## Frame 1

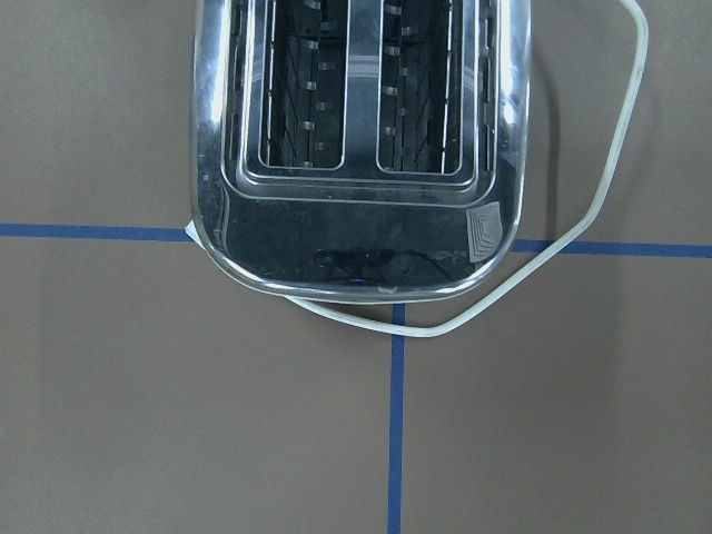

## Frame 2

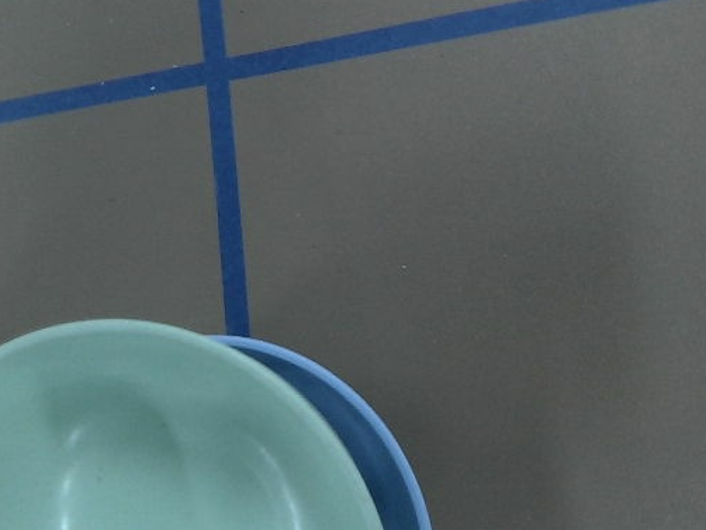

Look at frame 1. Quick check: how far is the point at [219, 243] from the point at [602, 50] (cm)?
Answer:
37.5 cm
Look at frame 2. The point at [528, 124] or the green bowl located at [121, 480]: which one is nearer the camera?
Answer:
The green bowl located at [121, 480]
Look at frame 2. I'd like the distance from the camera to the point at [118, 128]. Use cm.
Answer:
27.5 cm
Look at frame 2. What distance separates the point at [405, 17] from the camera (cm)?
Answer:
25.8 cm
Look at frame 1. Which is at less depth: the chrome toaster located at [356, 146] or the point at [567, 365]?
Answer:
The chrome toaster located at [356, 146]
